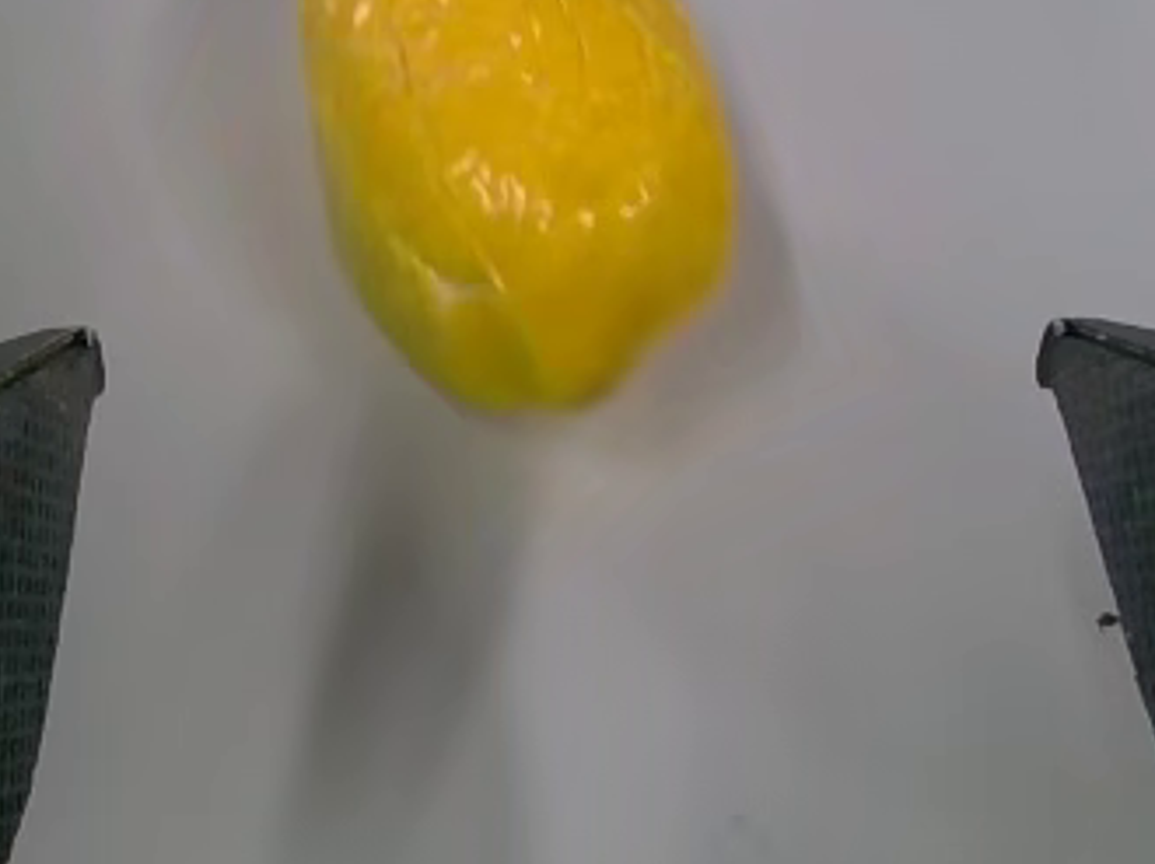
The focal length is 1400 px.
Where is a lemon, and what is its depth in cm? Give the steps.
Location: (516, 117)
Edge pixels: (318, 162), (712, 78)
Apparent span = sqrt((712 - 318)^2 + (162 - 78)^2) = 403 px
Real span: about 4.5 cm
Depth = focal length * real span / apparent span = 1400 * 4.5 / 403 = 15.6 cm
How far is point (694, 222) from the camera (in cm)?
14.9
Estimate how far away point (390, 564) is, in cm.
14.7
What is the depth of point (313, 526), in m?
0.148
